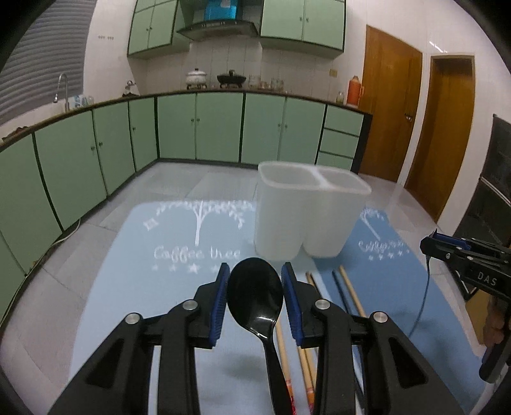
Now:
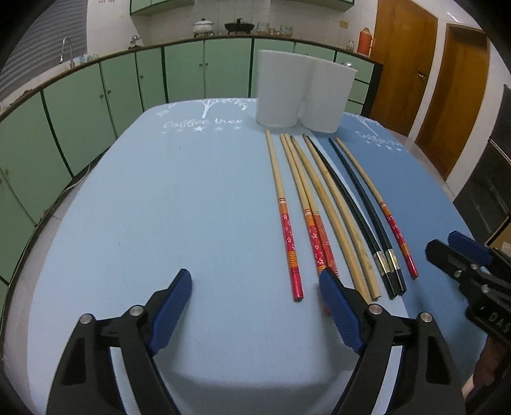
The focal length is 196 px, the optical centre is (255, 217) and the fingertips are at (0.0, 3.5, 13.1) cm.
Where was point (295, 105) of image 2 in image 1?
[299, 238]
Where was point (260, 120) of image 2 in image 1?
[260, 254]
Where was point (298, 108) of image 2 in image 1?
[302, 239]
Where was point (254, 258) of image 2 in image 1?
out of view
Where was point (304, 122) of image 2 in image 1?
[306, 247]
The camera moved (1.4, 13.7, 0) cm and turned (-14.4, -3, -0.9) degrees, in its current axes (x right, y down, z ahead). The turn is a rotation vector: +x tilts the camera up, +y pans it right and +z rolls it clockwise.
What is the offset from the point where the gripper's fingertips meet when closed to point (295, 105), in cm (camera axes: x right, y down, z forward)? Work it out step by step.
Same point in image 1: (299, 238)
Lens distortion: too large to triangulate
Depth by eye ≈ 26.1 cm
Right of the camera ≈ 6.1 cm
Down from the camera ≈ -17.2 cm
Offset = (right, down, depth) - fingertips = (6.1, -17.2, 26.1) - (0.0, 3.5, 13.1) = (6.1, -20.7, 13.0) cm
Would closing now pinch that exact spot? no
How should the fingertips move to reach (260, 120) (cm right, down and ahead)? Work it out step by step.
Same point in image 1: (260, 254)
Lens distortion: too large to triangulate
Depth by eye ≈ 28.4 cm
Right of the camera ≈ 0.8 cm
Down from the camera ≈ -15.4 cm
Offset = (right, down, depth) - fingertips = (0.8, -15.4, 28.4) - (0.0, 3.5, 13.1) = (0.8, -18.9, 15.3) cm
Would closing now pinch that exact spot? no
